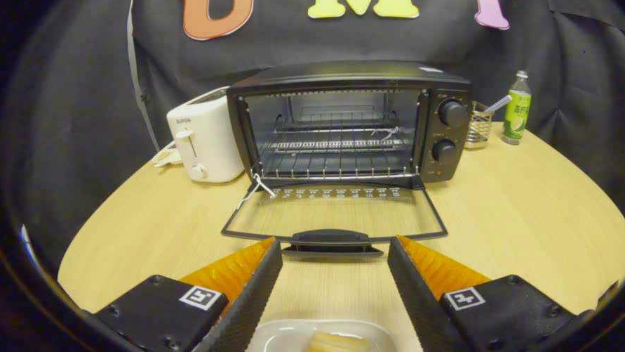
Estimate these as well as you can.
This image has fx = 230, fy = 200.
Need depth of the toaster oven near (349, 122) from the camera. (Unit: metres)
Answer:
0.467 metres
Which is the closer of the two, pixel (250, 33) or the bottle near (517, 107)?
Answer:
the bottle near (517, 107)
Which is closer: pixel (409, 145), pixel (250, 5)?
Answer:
pixel (409, 145)
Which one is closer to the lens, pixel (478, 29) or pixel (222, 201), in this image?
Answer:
pixel (222, 201)
